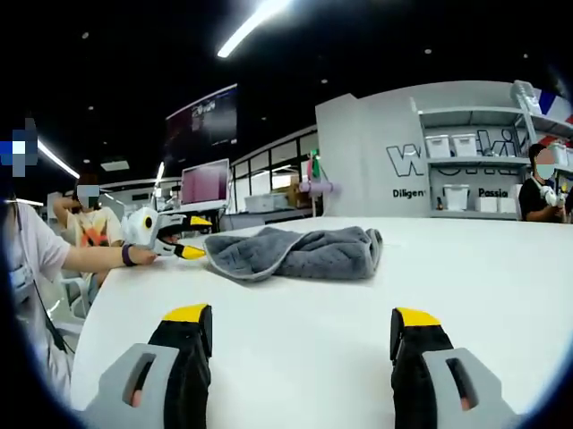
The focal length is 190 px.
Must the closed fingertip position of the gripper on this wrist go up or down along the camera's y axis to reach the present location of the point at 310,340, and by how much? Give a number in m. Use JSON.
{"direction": "down", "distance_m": 0.042}

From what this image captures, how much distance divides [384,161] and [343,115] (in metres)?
0.992

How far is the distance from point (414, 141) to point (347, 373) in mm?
2891

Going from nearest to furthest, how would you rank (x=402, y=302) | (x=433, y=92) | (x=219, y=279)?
(x=402, y=302) < (x=219, y=279) < (x=433, y=92)

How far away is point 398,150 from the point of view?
7.585 feet

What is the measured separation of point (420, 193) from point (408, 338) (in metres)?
2.747

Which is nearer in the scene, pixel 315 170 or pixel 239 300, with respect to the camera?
pixel 239 300

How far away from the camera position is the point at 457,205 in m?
1.545

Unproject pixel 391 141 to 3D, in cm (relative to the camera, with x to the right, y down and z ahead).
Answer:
(138.4, -122.4, 235.8)

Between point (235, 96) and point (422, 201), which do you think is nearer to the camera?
point (235, 96)

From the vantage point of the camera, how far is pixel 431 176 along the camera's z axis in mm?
2030

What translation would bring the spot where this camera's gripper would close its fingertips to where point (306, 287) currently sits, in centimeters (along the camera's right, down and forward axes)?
(0.1, 2.9, 11.6)

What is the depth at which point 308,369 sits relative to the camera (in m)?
0.103

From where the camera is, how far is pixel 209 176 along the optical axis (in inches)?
37.74

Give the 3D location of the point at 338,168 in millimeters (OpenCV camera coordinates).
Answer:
(643, -878, 2831)

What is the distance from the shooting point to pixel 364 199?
2.689m

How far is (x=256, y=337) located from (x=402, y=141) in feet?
9.577

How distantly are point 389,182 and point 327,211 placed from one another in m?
1.101

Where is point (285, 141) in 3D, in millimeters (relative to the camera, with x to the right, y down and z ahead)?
(-317, -2087, 4441)

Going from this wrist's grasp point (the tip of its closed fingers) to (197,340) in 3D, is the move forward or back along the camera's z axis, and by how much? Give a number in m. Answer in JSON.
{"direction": "back", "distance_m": 0.062}

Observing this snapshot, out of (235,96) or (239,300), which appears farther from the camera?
(235,96)

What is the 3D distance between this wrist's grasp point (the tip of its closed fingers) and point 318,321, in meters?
0.054

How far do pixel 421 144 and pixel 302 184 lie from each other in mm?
1624

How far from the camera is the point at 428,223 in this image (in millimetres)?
649

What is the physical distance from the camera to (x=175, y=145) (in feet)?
2.970

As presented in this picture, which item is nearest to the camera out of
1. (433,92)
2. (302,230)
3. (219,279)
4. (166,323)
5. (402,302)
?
(166,323)

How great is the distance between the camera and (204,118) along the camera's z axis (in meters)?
0.826
